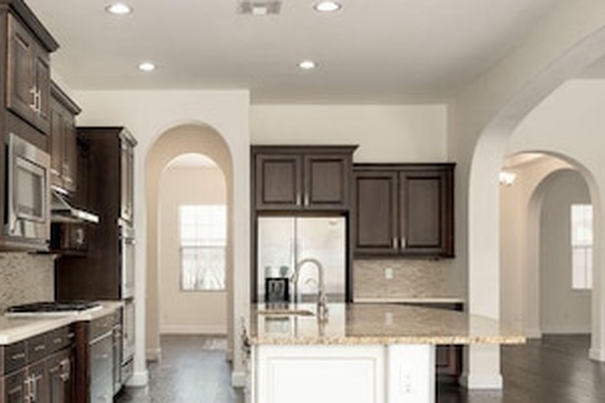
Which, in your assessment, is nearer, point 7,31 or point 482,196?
point 7,31

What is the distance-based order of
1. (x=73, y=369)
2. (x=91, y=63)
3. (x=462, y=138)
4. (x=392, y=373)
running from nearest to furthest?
(x=392, y=373), (x=73, y=369), (x=91, y=63), (x=462, y=138)

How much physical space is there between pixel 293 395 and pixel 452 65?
4427 millimetres

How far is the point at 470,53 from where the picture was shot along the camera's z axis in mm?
6701

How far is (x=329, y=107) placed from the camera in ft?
28.4

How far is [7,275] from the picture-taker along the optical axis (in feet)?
17.1

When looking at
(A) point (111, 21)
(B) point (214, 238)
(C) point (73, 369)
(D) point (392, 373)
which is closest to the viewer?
(D) point (392, 373)

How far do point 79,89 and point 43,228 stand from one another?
3710 mm

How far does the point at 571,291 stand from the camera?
13.7 metres

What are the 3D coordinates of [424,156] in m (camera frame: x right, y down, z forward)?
(1.33, -0.48, 8.66)

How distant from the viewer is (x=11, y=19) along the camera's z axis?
3.61m

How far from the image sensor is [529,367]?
29.1ft

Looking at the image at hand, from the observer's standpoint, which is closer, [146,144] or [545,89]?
[545,89]

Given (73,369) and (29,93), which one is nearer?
(29,93)

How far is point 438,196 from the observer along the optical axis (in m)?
8.32

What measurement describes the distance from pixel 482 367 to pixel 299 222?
2297 millimetres

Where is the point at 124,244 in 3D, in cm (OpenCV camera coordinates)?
(-159, 39, 682)

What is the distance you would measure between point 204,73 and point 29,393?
13.3 ft

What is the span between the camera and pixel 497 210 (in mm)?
7855

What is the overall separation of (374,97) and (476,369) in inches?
118

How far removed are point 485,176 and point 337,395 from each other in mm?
4803

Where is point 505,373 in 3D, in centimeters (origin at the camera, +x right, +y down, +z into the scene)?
(223, 191, 850)

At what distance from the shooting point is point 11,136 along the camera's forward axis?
3.62m
